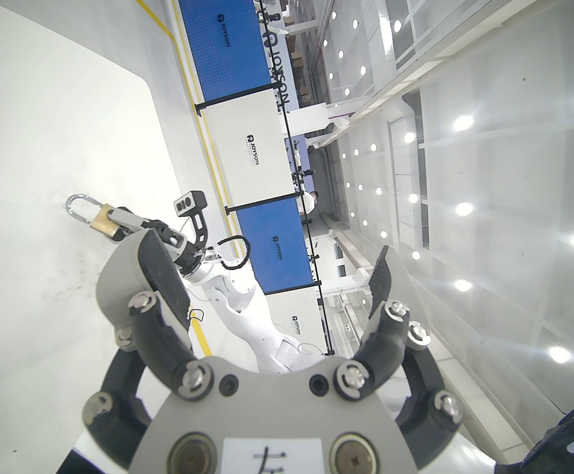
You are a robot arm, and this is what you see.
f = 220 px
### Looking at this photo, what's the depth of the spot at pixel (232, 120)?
Somewhere near 2.90 metres.

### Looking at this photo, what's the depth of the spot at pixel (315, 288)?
Somewhere near 3.65 metres.

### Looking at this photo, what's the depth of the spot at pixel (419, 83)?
Somewhere near 7.57 metres.

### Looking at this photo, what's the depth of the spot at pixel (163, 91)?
Somewhere near 2.03 metres.

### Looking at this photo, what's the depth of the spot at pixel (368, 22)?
Somewhere near 7.71 metres.

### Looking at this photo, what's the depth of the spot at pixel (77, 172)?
Somewhere near 0.34 metres.

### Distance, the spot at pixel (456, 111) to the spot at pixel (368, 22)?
Looks like 4.87 metres.

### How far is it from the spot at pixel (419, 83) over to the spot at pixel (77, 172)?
~10.72 metres

